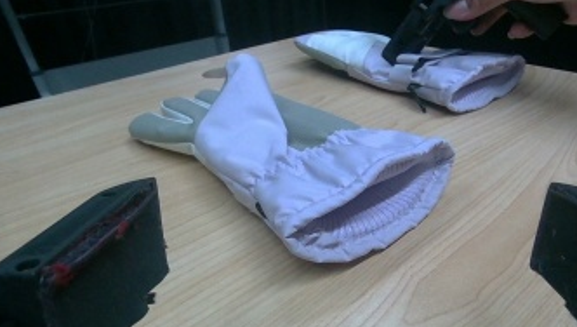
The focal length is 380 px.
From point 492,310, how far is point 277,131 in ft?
0.499

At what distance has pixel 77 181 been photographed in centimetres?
27.7

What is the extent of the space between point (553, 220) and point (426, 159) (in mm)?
123

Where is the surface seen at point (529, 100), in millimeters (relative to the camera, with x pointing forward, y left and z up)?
(326, -216, 57)

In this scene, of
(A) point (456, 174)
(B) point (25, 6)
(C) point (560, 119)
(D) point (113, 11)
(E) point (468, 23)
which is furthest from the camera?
(D) point (113, 11)

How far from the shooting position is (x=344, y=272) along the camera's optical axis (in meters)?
0.175

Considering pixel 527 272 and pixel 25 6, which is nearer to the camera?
pixel 527 272

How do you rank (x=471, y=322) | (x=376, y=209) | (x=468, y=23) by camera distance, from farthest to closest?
(x=468, y=23) → (x=376, y=209) → (x=471, y=322)

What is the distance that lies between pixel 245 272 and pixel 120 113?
0.276m

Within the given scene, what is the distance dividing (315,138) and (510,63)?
215 mm

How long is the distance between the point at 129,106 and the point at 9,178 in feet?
0.464

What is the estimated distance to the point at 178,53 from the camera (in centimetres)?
123.1

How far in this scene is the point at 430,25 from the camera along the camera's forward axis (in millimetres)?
350

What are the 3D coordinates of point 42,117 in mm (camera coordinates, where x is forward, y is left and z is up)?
(402, 250, 46)

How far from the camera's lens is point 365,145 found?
0.207 metres

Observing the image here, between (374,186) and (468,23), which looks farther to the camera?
(468,23)

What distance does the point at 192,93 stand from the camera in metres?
0.429

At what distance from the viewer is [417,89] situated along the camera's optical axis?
0.330m

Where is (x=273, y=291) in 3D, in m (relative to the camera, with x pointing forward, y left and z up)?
(0.169, 0.007, -0.058)

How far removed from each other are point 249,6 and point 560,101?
1.040 metres

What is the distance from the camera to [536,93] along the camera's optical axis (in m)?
0.339

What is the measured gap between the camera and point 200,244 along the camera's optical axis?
0.668ft

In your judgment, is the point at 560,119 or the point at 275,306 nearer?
the point at 275,306
